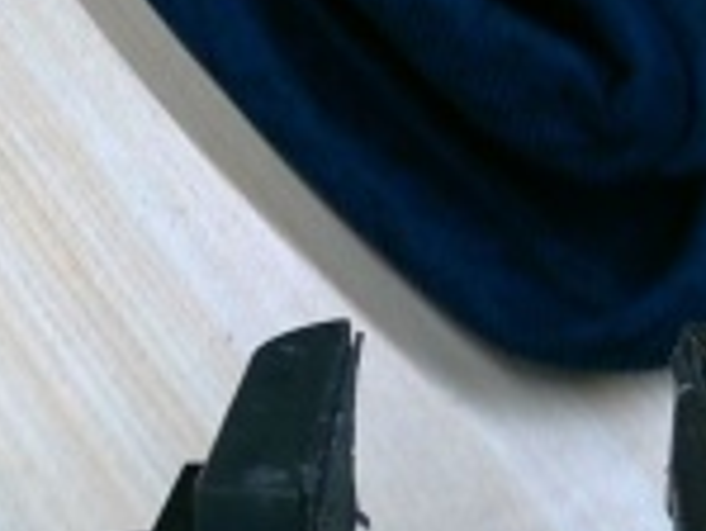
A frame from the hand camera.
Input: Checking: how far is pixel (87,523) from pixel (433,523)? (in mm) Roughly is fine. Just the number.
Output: 58
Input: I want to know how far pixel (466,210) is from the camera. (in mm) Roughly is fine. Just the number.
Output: 193
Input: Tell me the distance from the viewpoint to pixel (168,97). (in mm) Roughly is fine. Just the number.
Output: 211
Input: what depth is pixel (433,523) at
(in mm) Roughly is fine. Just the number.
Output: 177
